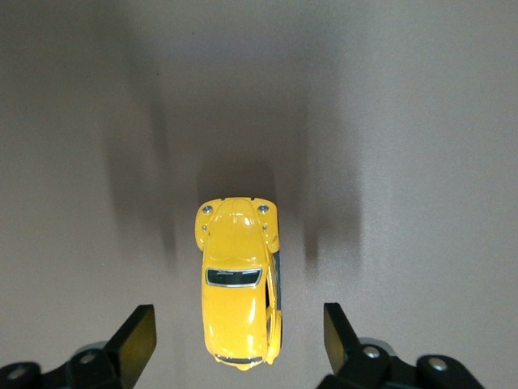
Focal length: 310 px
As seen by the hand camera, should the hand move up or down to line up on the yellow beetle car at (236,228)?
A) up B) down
A) up

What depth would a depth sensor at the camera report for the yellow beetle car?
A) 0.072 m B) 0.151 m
B) 0.151 m

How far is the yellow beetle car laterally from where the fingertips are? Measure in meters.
Left: 0.001 m.

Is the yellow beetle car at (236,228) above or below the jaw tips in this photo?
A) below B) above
B) above

